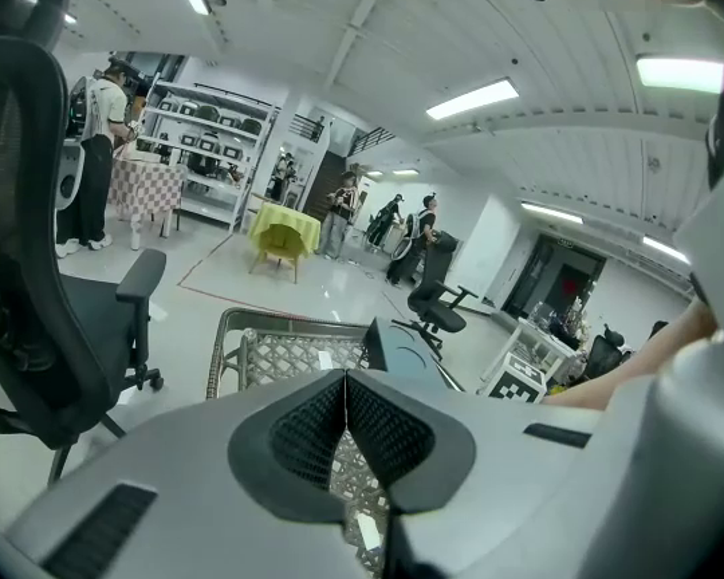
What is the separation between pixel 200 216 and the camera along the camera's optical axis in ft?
8.570

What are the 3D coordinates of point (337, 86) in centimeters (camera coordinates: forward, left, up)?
(238.0, 35.8, 336.2)

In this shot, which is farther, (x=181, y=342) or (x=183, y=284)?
(x=183, y=284)

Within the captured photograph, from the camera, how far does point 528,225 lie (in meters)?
4.179

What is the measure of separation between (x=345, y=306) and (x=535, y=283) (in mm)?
5652

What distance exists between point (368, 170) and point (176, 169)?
495.5 cm

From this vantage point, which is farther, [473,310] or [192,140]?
[473,310]

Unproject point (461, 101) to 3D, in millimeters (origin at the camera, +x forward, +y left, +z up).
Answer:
(1412, -1041, 1835)

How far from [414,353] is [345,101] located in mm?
3914

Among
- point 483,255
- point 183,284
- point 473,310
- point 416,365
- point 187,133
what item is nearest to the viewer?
point 416,365

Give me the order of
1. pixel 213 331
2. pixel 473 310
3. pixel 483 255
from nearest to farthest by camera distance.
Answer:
1. pixel 213 331
2. pixel 483 255
3. pixel 473 310

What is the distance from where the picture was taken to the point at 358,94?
2.525m

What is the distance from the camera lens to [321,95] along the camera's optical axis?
240.9 centimetres

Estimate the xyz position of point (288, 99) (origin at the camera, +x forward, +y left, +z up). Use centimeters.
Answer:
(230.9, 114.4, 304.8)

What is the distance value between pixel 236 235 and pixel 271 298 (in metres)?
1.674

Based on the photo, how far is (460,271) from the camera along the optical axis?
3.899m

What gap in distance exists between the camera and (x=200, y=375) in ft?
2.764

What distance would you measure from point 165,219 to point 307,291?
181.2 centimetres

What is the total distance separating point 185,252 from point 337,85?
135.75 inches

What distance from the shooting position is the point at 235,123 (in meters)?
2.015

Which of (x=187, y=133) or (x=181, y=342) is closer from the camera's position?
(x=181, y=342)

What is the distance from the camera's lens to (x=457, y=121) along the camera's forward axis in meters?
2.309

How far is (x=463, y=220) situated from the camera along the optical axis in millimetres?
3714
